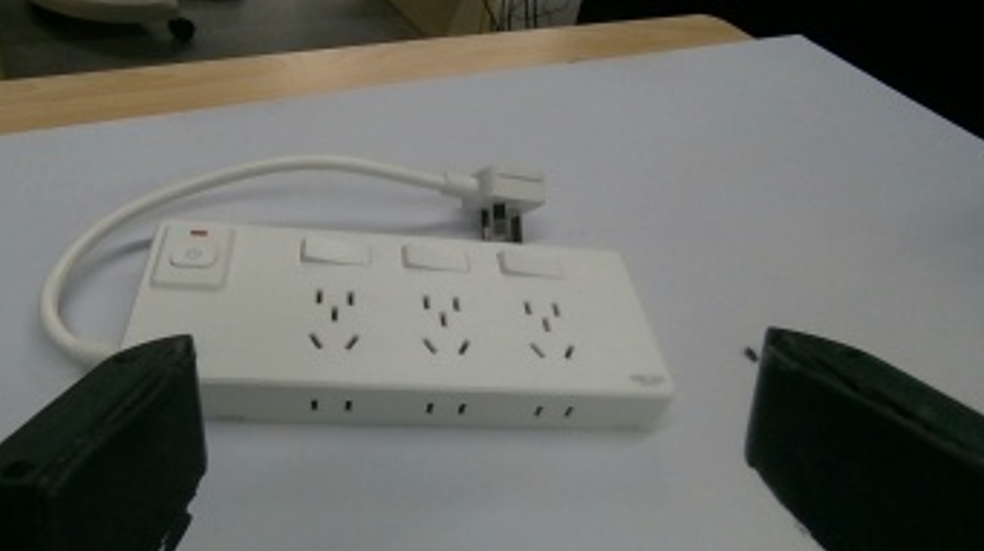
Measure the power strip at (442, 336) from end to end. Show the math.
Actual span: about 21.1 cm
Opposite edges: (129, 315), (656, 351)
Apparent span = sqrt((656 - 129)^2 + (351 - 315)^2) = 528 px
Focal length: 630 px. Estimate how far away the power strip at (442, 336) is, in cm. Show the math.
Depth = focal length * actual span / apparent span = 630 * 21.1 / 528 = 25.2 cm
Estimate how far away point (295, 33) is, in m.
1.991
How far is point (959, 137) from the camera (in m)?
0.521
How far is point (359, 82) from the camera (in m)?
0.474
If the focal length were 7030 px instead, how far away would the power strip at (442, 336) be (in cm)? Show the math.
Depth = focal length * actual span / apparent span = 7030 * 21.1 / 528 = 280.9 cm
